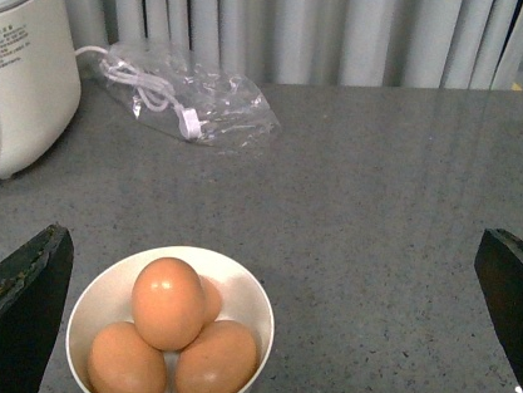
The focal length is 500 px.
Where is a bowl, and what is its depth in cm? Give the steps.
Position in the image: (103, 304)
Opposite edges: (67, 335), (272, 335)
Size in the image = 272 - 67 = 205 px
Real size ≈ 11.7 cm
Distance = focal length * real size / size in the image = 500 * 11.7 / 205 = 28.5 cm
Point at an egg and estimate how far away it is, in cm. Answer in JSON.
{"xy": [128, 374], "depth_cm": 26.5}
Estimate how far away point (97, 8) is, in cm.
62.0
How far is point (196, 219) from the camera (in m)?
0.43
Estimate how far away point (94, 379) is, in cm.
27.0
